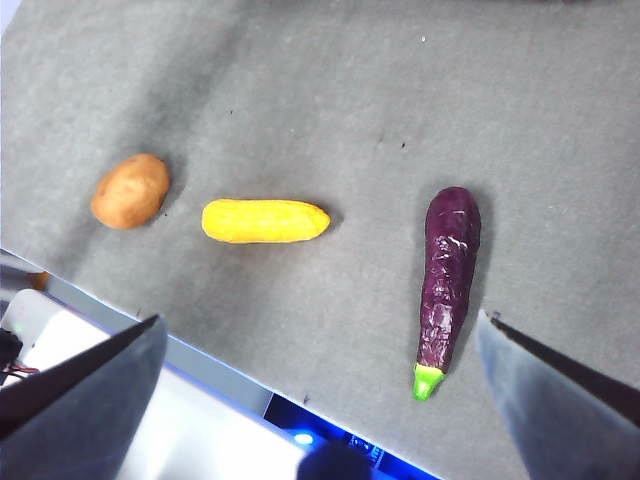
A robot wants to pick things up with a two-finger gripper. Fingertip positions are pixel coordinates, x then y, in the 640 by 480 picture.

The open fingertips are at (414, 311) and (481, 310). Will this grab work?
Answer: Yes

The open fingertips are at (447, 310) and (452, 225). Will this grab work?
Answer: No

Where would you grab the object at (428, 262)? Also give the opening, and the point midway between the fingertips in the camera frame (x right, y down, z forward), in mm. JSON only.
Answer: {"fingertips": [[414, 289], [485, 296]], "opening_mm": 56, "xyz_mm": [97, 44, 363]}

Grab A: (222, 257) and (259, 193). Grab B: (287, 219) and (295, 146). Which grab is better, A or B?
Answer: A

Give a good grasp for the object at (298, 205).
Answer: [[265, 255], [275, 198]]

